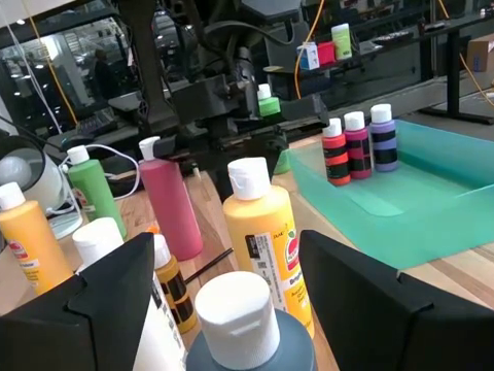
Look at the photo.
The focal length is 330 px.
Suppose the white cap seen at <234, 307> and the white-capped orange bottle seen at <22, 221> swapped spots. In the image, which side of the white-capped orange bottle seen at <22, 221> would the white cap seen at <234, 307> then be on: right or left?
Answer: left
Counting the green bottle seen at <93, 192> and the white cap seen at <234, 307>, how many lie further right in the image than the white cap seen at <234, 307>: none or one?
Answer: none
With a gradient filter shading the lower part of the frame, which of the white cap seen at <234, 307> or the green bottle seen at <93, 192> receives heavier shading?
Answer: the white cap
